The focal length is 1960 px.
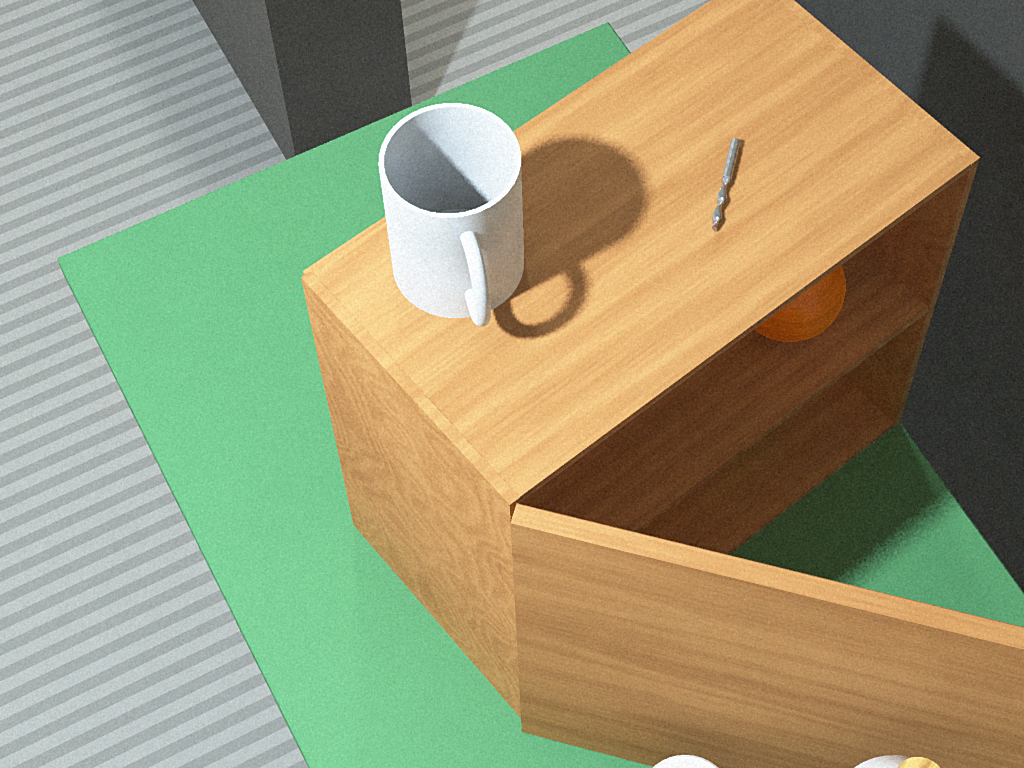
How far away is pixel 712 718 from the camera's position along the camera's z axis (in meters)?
1.36

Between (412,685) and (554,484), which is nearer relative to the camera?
(554,484)

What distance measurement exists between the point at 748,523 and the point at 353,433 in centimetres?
35.4

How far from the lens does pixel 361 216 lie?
1.74m

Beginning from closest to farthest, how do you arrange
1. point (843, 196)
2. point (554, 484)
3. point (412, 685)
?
point (843, 196) → point (554, 484) → point (412, 685)

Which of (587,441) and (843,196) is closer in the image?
(587,441)

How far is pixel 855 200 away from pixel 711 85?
133 mm

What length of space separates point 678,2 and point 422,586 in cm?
152.4

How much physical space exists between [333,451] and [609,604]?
1.448 feet

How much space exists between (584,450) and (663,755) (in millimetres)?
344

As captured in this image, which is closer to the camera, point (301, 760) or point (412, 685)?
point (412, 685)

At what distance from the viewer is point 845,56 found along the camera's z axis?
1.35 m

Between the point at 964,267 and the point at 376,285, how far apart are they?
74.2 centimetres

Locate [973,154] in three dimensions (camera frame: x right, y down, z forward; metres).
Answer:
(0.309, -0.154, 1.310)

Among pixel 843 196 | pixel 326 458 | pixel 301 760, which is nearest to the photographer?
pixel 843 196

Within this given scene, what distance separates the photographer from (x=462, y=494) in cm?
126.0

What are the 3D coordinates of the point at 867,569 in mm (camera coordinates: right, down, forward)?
(283, 148, 1556)

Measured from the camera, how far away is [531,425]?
1.21 meters

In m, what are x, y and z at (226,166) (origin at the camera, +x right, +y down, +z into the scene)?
(-0.394, -0.300, 2.696)

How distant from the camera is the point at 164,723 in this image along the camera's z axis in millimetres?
2289

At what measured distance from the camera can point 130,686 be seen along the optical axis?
231.3 cm

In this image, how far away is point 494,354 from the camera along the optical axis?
4.069ft

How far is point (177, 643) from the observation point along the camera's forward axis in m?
2.34
